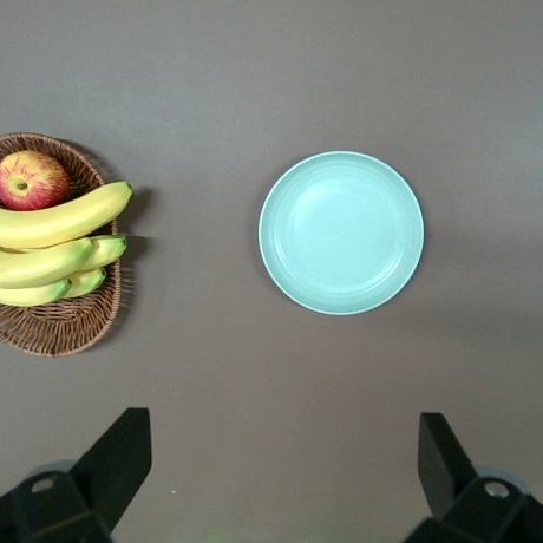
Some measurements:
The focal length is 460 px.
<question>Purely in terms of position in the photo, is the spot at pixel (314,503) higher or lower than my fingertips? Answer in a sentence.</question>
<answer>In the photo, the spot at pixel (314,503) appears lower than the fingertips.</answer>
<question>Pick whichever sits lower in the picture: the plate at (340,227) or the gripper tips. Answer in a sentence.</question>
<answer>The gripper tips are lower in the picture.</answer>
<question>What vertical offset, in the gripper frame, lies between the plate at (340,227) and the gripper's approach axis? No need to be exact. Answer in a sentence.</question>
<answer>Relative to where the jaws point in the wrist view, the plate at (340,227) is 7 cm up.</answer>
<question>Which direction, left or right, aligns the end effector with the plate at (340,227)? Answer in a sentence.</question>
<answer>Horizontally, the plate at (340,227) is offset from the gripper to the right.</answer>
